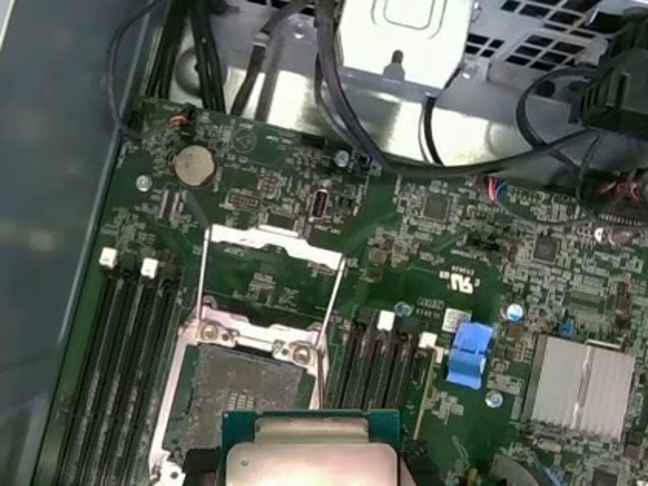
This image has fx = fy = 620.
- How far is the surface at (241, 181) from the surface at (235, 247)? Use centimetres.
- 3.4 cm
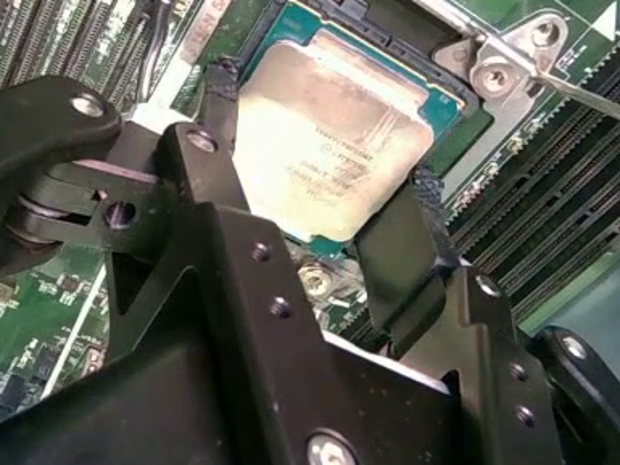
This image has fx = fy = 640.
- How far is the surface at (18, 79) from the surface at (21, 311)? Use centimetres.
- 8.0 cm
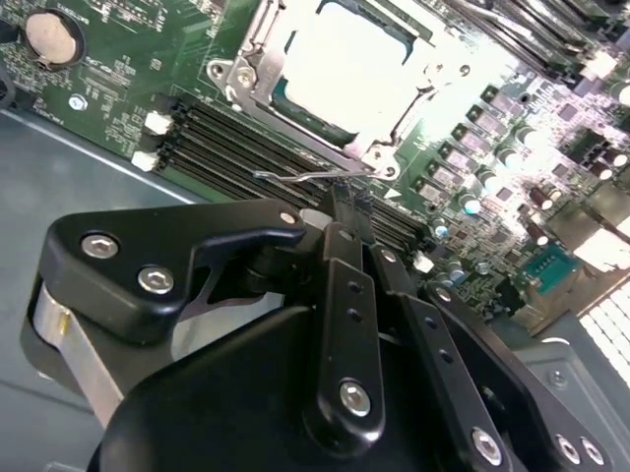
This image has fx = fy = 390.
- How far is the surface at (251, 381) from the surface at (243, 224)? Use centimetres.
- 4.4 cm
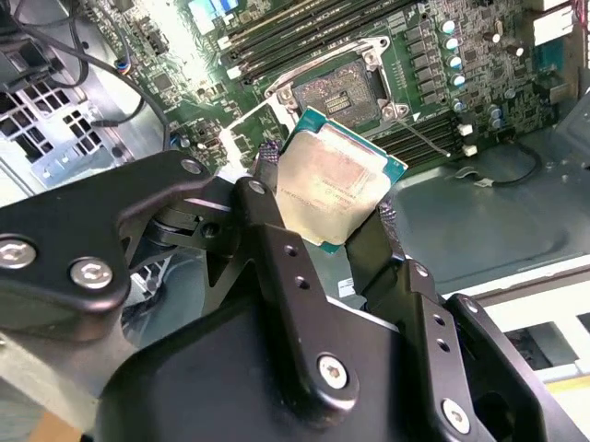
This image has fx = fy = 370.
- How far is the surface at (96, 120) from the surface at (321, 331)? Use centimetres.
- 32.9 cm
